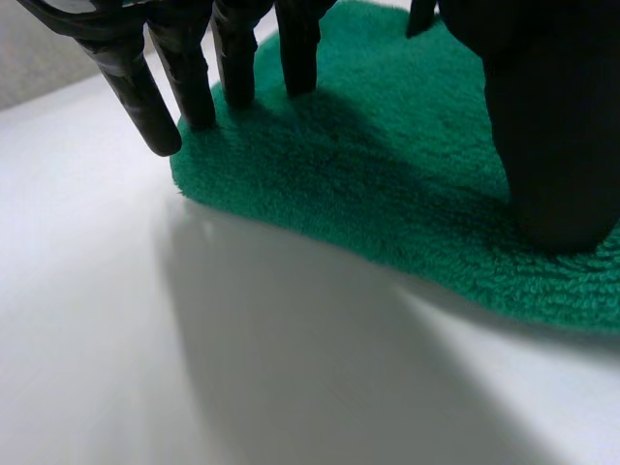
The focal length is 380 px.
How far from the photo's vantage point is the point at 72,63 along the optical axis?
0.572 m

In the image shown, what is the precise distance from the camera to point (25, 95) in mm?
568

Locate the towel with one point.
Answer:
[407, 185]

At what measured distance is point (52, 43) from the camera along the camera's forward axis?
551 mm

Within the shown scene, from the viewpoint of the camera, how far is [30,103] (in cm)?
54.4

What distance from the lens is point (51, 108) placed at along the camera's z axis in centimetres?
48.8

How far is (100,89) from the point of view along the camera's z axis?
1.642 feet
